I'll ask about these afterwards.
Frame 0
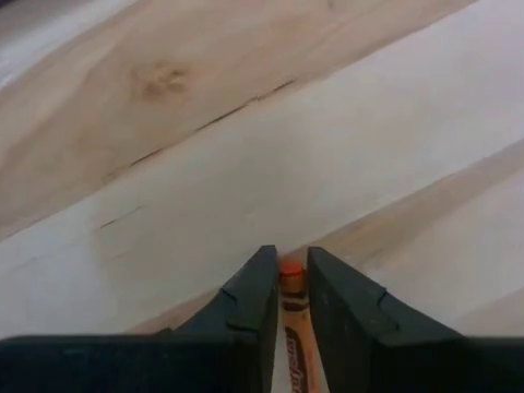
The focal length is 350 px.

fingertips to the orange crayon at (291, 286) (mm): 8
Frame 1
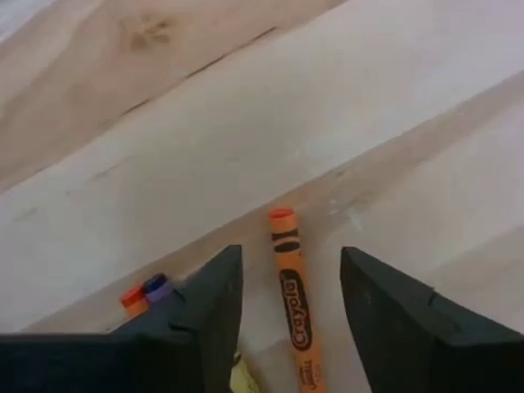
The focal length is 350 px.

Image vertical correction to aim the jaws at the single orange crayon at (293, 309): down
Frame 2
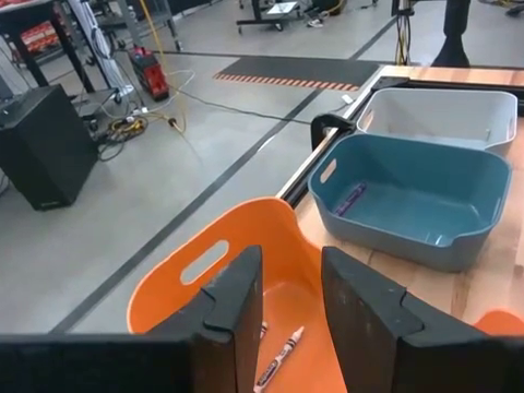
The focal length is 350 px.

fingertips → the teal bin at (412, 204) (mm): 415
